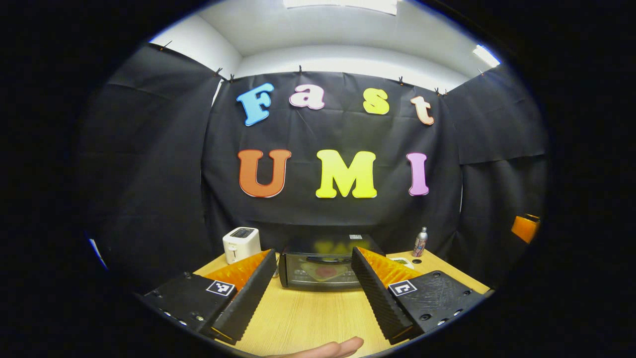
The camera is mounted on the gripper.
**Question:** What is the depth value of the spot at pixel column 301, row 161? A rough figure will do. Spell it out.
**Answer:** eight hundred thirty-seven millimetres

**Question:** How far from the spot at pixel column 221, row 146 is the spot at pixel column 254, row 147? A rough figure will do. Spell it out.
**Answer:** two hundred six millimetres

**Question:** Which of these is closer to the viewer: the spot at pixel column 185, row 208 or the spot at pixel column 426, row 131?
**Answer:** the spot at pixel column 185, row 208

